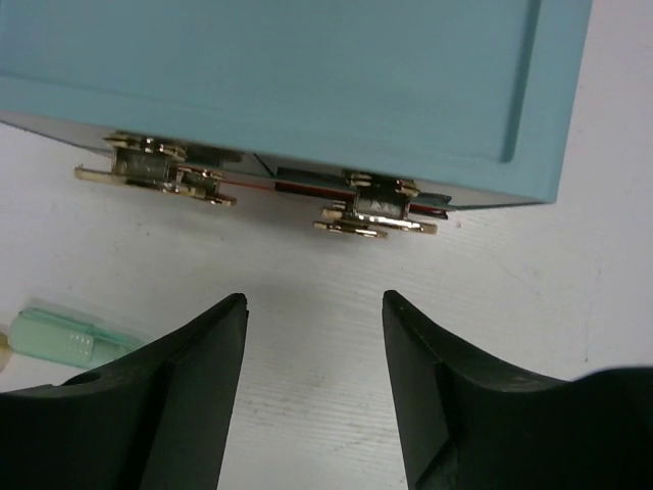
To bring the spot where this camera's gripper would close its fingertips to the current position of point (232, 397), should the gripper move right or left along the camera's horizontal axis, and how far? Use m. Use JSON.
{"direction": "left", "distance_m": 0.025}

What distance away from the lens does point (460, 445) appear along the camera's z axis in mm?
64

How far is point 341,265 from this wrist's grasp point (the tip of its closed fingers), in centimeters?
10.3

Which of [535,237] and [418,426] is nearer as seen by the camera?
[418,426]

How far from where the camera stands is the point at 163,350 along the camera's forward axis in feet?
0.301

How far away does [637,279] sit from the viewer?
262mm

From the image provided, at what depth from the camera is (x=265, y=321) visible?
251 mm

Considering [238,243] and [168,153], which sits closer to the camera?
[168,153]

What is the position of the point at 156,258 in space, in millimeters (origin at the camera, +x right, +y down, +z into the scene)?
(-105, 7, 246)

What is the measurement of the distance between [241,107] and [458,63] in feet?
0.187

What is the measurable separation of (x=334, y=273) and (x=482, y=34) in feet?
0.551

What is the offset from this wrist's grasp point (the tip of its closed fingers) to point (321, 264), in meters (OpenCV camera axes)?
(0.001, -0.009, 0.102)

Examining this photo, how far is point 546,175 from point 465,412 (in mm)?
72

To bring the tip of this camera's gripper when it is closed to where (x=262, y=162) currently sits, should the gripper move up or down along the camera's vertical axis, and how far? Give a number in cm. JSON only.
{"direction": "up", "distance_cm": 4.6}

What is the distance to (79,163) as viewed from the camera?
0.786ft

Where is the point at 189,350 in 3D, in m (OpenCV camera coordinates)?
(-0.032, 0.023, 0.092)

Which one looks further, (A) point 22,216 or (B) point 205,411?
(A) point 22,216

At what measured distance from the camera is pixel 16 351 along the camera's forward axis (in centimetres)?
23.5

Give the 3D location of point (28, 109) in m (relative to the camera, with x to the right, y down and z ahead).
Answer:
(-0.073, -0.034, 0.097)

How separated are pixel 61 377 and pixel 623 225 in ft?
1.214

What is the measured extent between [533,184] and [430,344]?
5.0 centimetres

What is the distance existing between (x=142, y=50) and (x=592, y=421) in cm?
11.4

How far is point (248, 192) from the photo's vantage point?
24.6cm

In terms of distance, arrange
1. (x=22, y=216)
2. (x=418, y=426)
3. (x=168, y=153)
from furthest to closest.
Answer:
(x=22, y=216) > (x=168, y=153) > (x=418, y=426)

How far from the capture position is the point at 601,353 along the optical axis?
26.4 centimetres

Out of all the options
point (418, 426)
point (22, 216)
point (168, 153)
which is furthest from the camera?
point (22, 216)

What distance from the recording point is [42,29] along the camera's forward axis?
3.81 inches
